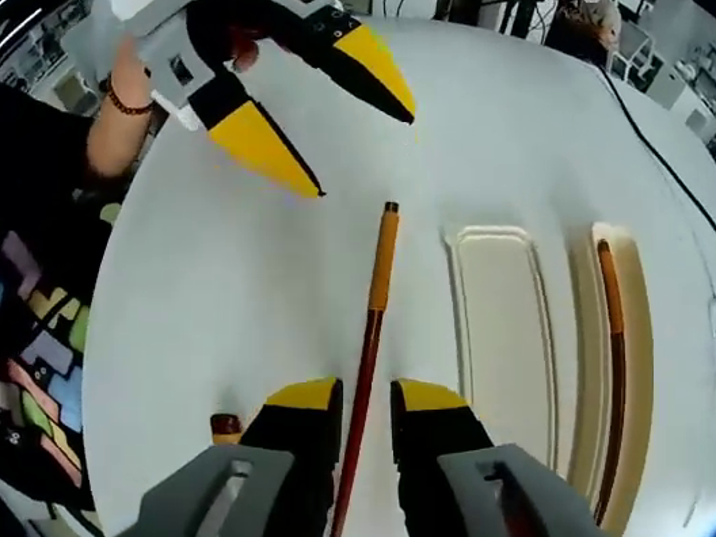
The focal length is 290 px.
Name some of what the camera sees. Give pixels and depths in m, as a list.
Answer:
- case (496,320): 0.131 m
- table (250,280): 0.143 m

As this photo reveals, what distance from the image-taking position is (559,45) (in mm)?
1093

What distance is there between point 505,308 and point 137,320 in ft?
0.685

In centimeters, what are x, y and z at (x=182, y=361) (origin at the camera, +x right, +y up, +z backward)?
(-9.3, -5.0, -12.6)

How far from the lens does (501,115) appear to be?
19.4cm

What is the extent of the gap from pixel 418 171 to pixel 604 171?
185 millimetres

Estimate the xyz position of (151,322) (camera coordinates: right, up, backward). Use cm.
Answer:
(-12.0, -3.3, -13.3)

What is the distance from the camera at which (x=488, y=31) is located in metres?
0.283

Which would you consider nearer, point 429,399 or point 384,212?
point 429,399

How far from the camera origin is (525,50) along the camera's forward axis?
26.4 cm

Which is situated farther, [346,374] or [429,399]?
[346,374]

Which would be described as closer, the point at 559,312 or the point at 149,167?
the point at 559,312

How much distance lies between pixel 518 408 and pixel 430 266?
89mm

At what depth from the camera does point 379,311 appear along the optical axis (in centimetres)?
13.2

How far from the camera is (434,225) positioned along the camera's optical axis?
0.153 m

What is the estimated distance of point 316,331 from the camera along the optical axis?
0.133m

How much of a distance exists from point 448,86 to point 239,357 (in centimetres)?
26.1

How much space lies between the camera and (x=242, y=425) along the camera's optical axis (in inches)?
4.53
